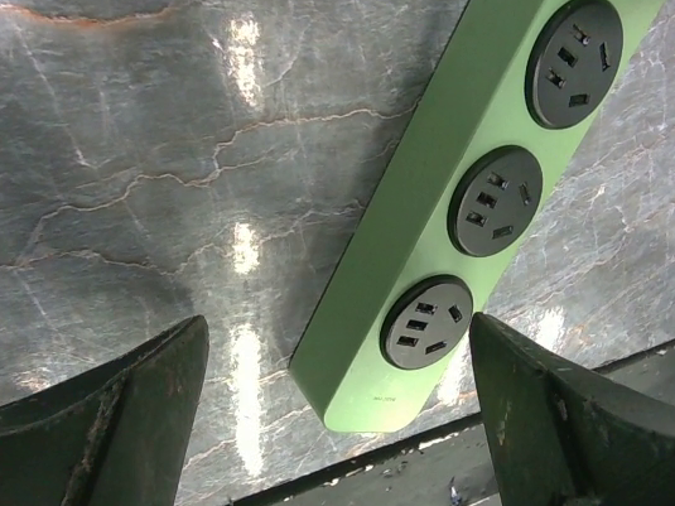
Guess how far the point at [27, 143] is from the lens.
11.5 cm
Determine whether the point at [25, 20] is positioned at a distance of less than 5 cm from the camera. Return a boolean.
False
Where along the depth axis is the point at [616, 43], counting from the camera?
14.4 cm
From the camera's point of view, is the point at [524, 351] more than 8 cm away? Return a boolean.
True
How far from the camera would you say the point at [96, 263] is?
13.5 cm
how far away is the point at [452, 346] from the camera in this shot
17.4 cm
